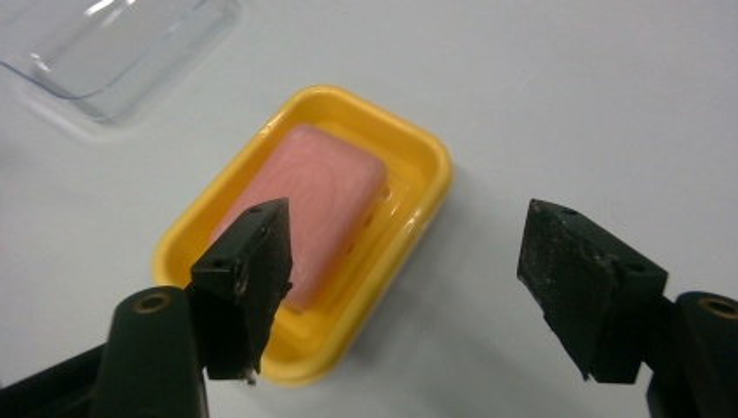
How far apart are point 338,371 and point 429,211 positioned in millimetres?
84

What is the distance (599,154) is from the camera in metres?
0.22

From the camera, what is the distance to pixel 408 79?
0.794 ft

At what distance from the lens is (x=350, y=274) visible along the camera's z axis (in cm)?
17.9

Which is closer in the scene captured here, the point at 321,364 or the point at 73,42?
the point at 321,364

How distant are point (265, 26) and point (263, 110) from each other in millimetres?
73

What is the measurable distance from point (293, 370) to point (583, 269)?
0.11 m

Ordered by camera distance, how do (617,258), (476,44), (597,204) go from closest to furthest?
(617,258)
(597,204)
(476,44)

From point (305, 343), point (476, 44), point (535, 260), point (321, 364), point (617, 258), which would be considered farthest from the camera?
point (476, 44)

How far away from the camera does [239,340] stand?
75 mm

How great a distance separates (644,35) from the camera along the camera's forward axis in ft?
0.82

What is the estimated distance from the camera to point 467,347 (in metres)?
0.18

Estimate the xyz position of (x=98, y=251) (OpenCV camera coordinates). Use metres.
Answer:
(-0.144, 0.022, 0.201)

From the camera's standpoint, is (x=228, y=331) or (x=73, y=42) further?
(x=73, y=42)

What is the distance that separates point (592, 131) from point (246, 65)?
8.72 inches

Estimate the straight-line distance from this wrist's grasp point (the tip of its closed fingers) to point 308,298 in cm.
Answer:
5.9

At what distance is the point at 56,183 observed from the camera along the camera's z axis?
218 millimetres

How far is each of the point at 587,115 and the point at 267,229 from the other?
217mm

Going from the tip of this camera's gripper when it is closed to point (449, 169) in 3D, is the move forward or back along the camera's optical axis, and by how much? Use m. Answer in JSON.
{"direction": "forward", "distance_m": 0.062}

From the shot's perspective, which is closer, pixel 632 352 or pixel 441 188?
pixel 632 352

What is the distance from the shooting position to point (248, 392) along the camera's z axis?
171 mm

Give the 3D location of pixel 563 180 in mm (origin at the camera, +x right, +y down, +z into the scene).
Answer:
(109, -17, 210)

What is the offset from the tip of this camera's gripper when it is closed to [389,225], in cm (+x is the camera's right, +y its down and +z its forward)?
(0.2, -0.1, 7.6)

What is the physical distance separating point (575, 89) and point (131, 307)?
0.26m

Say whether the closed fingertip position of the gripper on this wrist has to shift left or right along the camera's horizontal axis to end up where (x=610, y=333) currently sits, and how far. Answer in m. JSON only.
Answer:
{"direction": "right", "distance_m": 0.037}

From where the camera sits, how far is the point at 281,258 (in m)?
0.10

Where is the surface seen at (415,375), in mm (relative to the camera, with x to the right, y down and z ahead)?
(22, 76, 172)
